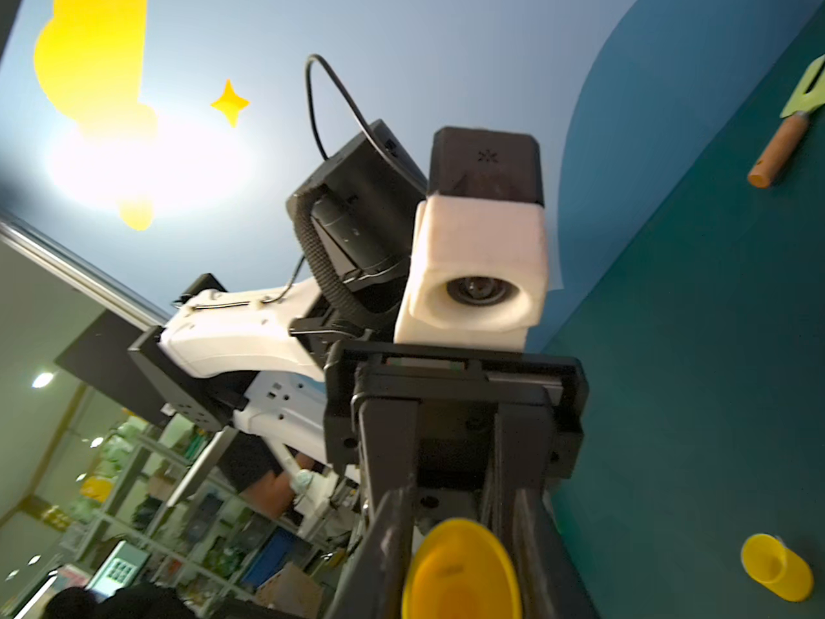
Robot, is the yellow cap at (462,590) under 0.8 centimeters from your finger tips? no
